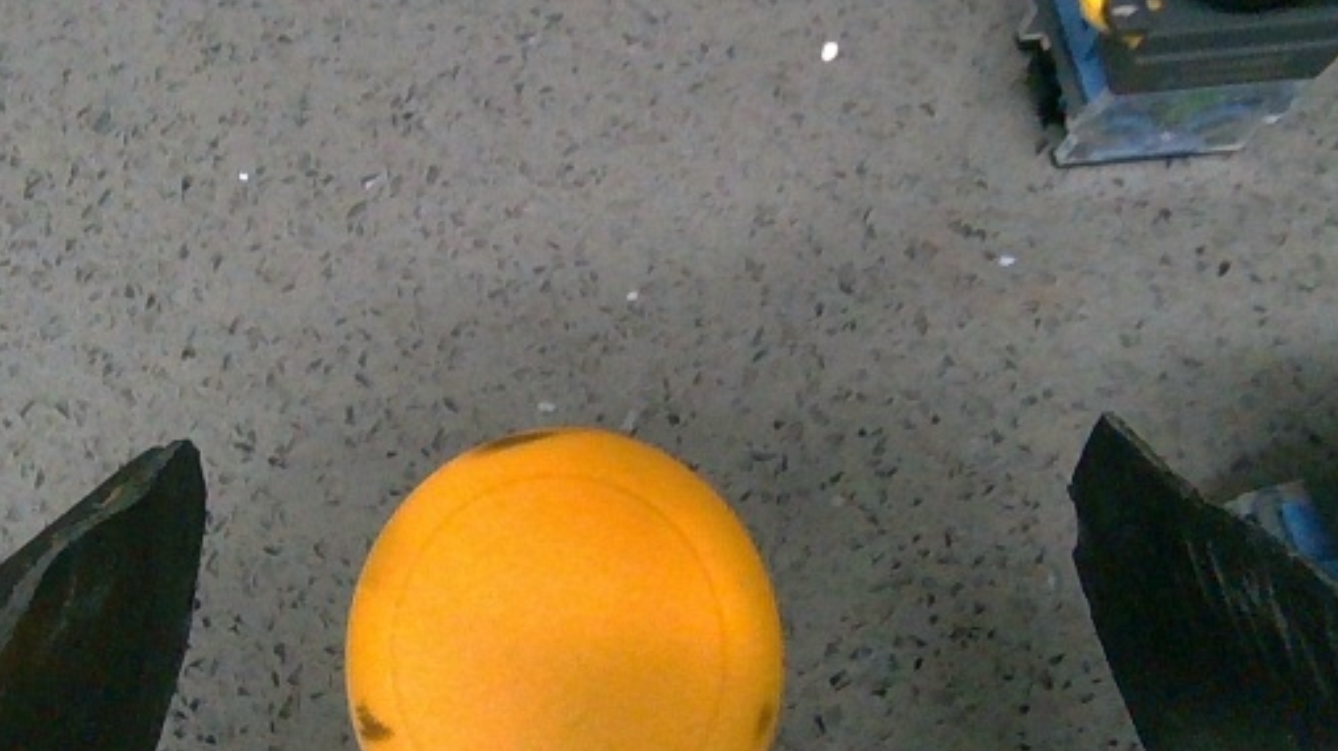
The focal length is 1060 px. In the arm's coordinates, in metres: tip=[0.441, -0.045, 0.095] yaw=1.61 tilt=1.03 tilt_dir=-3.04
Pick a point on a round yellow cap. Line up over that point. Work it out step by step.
Round yellow cap: pixel (562, 646)
Spot straight below the gripper: (615, 466)
Offset right in the picture ~ -0.005 m
Offset up in the picture ~ -0.018 m
Picture right, in the arm's axes = (cos(yaw), sin(yaw)) = (cos(1.61), sin(1.61)) = (-0.039, 0.999)
Picture up, in the arm's axes = (-sin(yaw), cos(yaw)) = (-0.999, -0.039)
Move = offset right * picture right + offset up * picture up = -0.005 * (-0.039, 0.999) + (-0.018) * (-0.999, -0.039) = (0.018, -0.004) m
New position = tip + move = (0.441, -0.045) + (0.018, -0.004) = (0.459, -0.049) m
Distance to move = sqrt(0.018**2 + (-0.004)**2) = 0.018 m
Already lined up (within 0.02 m)? 0.018 < 0.02, so yes
